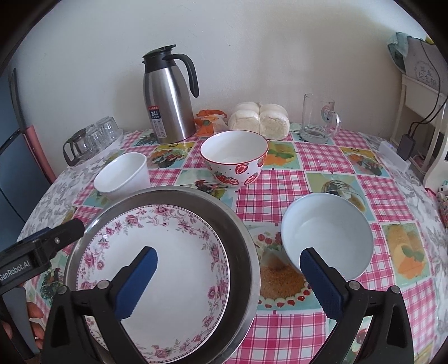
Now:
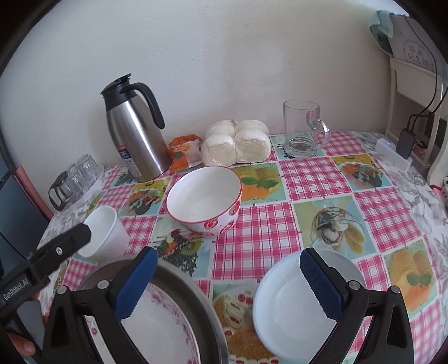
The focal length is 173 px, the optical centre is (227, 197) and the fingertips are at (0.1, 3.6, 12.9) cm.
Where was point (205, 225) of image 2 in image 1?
[236, 169]
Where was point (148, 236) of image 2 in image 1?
[171, 184]
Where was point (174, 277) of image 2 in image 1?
[207, 202]
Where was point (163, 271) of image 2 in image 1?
[194, 198]
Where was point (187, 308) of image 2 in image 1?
[219, 229]
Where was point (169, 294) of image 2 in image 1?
[201, 217]
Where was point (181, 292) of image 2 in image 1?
[214, 216]
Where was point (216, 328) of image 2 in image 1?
[248, 243]
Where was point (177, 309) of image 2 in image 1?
[209, 229]
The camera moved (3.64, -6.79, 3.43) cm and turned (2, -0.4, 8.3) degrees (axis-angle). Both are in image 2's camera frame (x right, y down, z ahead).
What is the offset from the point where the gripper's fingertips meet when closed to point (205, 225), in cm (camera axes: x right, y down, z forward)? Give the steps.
Same point in image 1: (236, 169)
Lens distortion: small
Corrected for the turn = (236, 169) rotated by (-2, 0.4, -8.3) degrees = (233, 174)
Shift in y = 174 - 225 = -51 px
Pixels from centre = 174 - 197 = -23 px
Depth = (focal length · move down - pixels from centre · move ahead) / shift = (173 · (-6.79) - (-23) · 3.43) / (-51) = (-1174.67 - (-78.89)) / (-51) = -1095.78 / (-51) = 21.5 cm
Right of the camera = (x - centre x) · depth / focal length = (205 - 227) · 21.5 / 173 = -2.7 cm
Down from the camera = (y - centre y) · depth / focal length = (225 - 197) · 21.5 / 173 = 3.5 cm
Offset = (right, down, depth) - fingertips = (-2.7, 3.5, 21.5) - (0.1, 3.6, 12.9) = (-2.8, -0.1, 8.6) cm
If I closed now, would that point be between the fingertips? no
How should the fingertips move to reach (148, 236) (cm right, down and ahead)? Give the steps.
Same point in image 1: (171, 184)
Lens distortion: too large to triangulate
Estimated depth ≈ 28.2 cm
Right of the camera ≈ -14.1 cm
Down from the camera ≈ 7.0 cm
Offset = (right, down, depth) - fingertips = (-14.1, 7.0, 28.2) - (0.1, 3.6, 12.9) = (-14.2, 3.4, 15.3) cm
If I closed now, would that point be between the fingertips? no
